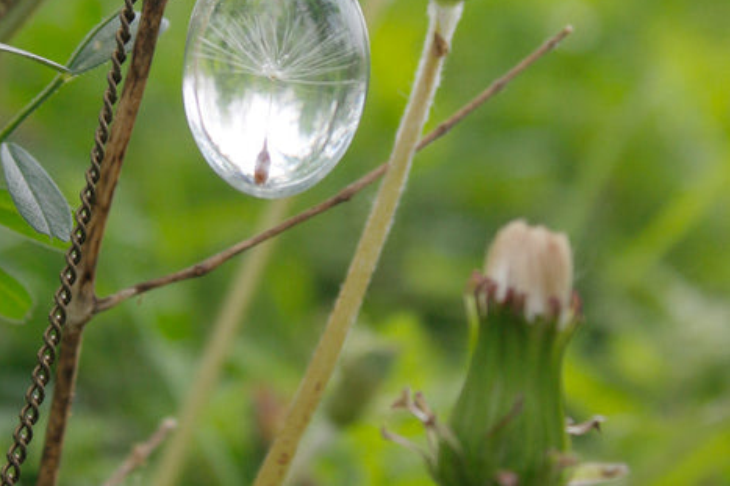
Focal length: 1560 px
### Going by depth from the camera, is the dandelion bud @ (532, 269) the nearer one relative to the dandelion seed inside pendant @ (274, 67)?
No

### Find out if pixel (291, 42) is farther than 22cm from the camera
No

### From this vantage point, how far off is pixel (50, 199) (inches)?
5in

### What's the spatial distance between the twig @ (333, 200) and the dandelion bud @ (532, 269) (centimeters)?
3cm

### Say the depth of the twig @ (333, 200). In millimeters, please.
152mm

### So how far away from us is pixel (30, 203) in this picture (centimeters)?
14cm

